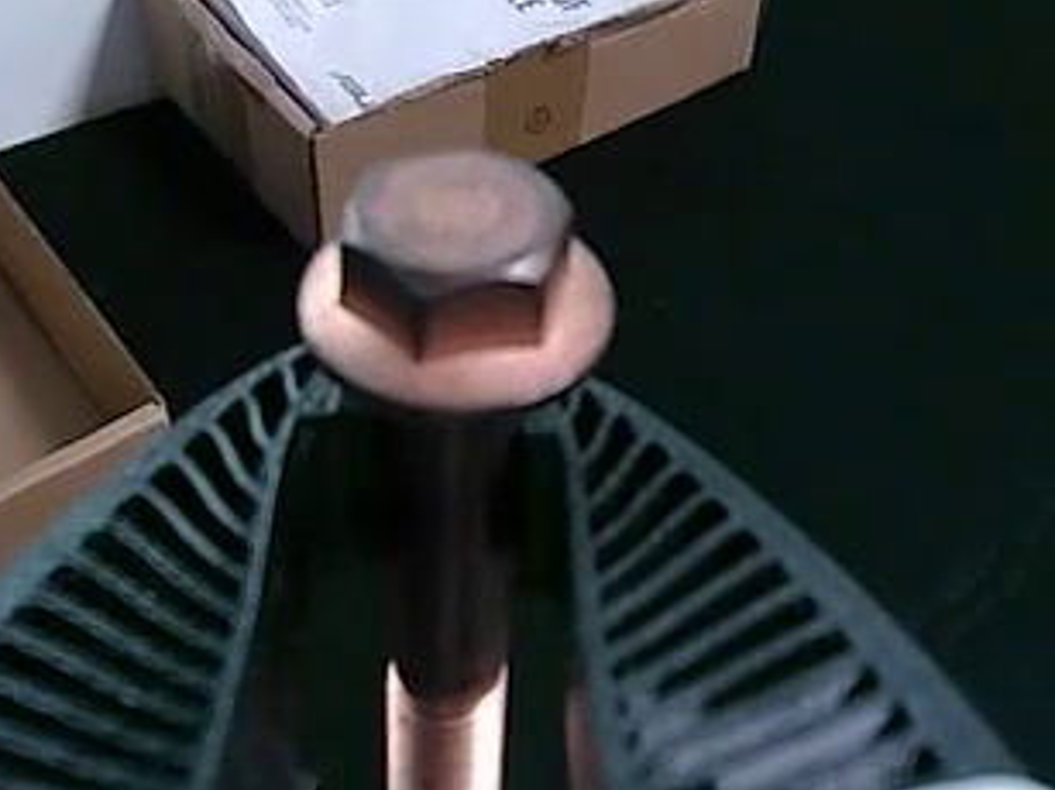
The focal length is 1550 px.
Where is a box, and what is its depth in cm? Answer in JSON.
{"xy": [582, 87], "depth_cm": 51.2}
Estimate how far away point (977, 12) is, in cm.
59.9
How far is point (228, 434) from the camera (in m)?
0.11
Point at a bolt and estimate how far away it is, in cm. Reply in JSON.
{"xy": [451, 235], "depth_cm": 11.7}
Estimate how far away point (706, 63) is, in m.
0.55
